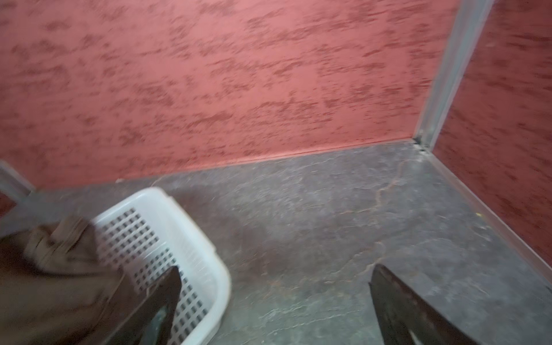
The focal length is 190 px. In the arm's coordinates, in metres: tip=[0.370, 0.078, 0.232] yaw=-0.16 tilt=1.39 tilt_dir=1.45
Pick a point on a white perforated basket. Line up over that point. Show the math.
White perforated basket: pixel (150, 237)
Going straight down, the gripper lands: below the picture
Offset right in the picture ≈ -0.269 m
Offset up in the picture ≈ 0.176 m
Picture right, in the arm's axes = (cos(yaw), sin(yaw)) = (cos(-0.16), sin(-0.16)) = (0.987, -0.159)
Picture up, in the arm's axes = (-sin(yaw), cos(yaw)) = (0.159, 0.987)
Move = offset right × picture right + offset up × picture up = -0.269 × (0.987, -0.159) + 0.176 × (0.159, 0.987) = (-0.238, 0.216) m
Target = tip + move = (0.370, 0.078) + (-0.238, 0.216) = (0.132, 0.294) m
Distance to move = √((-0.238)² + 0.216²) = 0.321 m
Lined up to begin with (within 0.02 m)? 0.321 ≥ 0.02, so no
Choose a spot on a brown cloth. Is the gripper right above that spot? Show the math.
Brown cloth: pixel (62, 295)
Going straight down, the gripper lands: below the picture
Offset right in the picture ≈ -0.272 m
Offset up in the picture ≈ 0.054 m
Picture right, in the arm's axes = (cos(yaw), sin(yaw)) = (cos(-0.16), sin(-0.16)) = (0.987, -0.159)
Picture up, in the arm's axes = (-sin(yaw), cos(yaw)) = (0.159, 0.987)
Move = offset right × picture right + offset up × picture up = -0.272 × (0.987, -0.159) + 0.054 × (0.159, 0.987) = (-0.260, 0.097) m
Target = tip + move = (0.370, 0.078) + (-0.260, 0.097) = (0.110, 0.175) m
Distance to move = √((-0.260)² + 0.097²) = 0.278 m
Lined up (within 0.02 m)? 0.278 ≥ 0.02, so no
